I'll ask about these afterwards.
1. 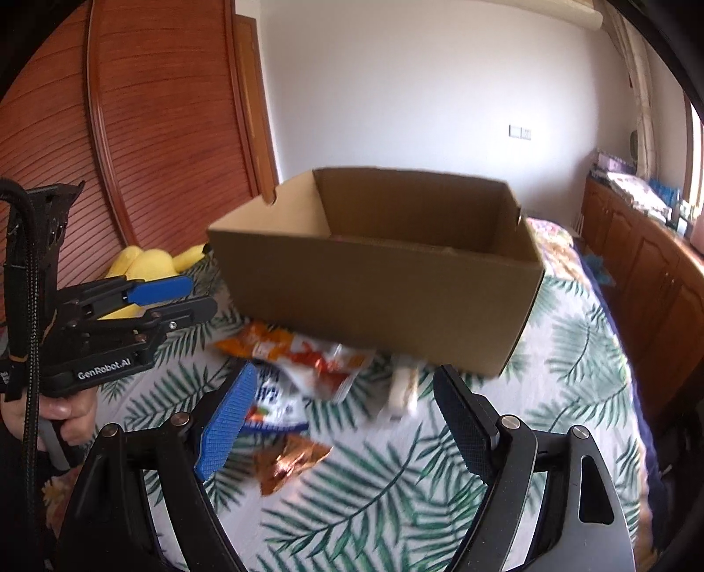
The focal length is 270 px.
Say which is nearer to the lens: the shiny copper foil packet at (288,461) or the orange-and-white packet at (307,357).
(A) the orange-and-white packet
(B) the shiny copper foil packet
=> (B) the shiny copper foil packet
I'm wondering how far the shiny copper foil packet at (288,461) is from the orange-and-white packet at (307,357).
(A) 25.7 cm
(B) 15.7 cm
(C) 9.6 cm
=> (C) 9.6 cm
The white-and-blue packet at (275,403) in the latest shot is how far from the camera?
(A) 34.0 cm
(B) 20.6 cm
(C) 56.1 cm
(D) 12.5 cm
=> (B) 20.6 cm
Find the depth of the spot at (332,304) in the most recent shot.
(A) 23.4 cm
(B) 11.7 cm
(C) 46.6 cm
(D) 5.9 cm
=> (A) 23.4 cm
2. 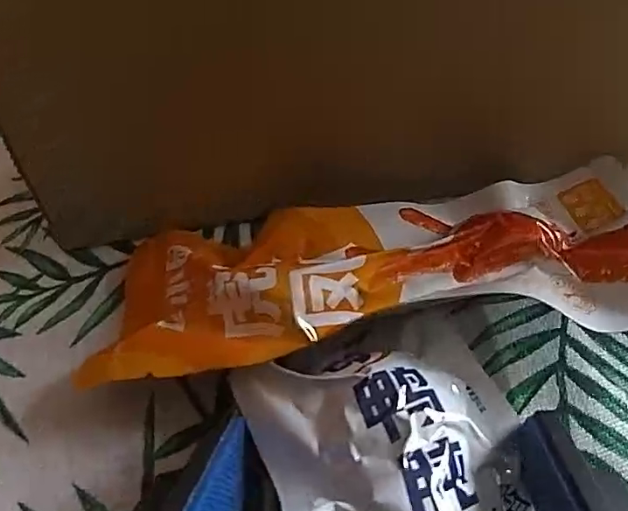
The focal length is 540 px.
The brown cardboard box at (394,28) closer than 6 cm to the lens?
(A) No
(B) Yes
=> (A) No
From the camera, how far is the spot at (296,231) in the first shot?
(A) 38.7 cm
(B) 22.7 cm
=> (A) 38.7 cm
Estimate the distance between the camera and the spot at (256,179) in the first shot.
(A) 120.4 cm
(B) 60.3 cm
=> (A) 120.4 cm
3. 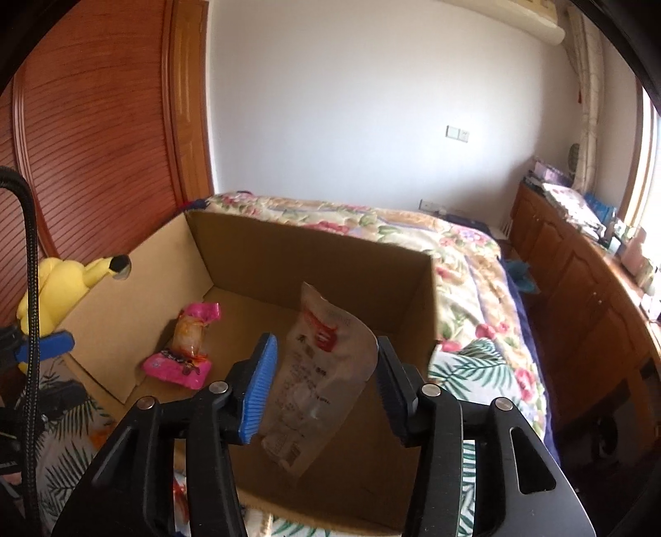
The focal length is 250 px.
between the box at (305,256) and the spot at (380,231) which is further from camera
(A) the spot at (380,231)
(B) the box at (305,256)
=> (A) the spot at (380,231)
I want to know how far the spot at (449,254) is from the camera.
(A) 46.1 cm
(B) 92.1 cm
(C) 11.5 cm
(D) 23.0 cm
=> (B) 92.1 cm
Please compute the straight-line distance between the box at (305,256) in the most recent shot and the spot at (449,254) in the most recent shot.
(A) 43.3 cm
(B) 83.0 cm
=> (B) 83.0 cm
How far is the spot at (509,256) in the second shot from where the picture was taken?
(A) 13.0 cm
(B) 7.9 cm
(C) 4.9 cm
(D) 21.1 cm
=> (A) 13.0 cm
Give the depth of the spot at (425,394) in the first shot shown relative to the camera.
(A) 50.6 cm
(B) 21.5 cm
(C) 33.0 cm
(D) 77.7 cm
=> (B) 21.5 cm
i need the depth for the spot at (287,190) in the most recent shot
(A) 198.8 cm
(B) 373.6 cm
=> (A) 198.8 cm
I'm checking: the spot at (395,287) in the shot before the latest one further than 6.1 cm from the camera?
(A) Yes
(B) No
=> (A) Yes
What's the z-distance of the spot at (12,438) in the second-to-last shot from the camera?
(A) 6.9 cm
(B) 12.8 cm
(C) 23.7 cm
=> (B) 12.8 cm
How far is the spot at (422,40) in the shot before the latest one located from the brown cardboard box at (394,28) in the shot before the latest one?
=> 0.8 cm
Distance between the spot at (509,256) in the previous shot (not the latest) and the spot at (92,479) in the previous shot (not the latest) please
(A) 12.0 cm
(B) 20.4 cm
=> (A) 12.0 cm
